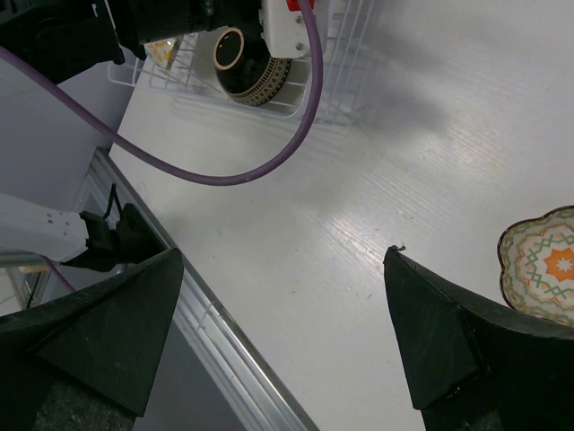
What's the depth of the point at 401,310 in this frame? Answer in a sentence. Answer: The depth is 124 mm.
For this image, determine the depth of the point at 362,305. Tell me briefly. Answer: Approximately 418 mm.
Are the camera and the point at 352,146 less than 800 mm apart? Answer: Yes.
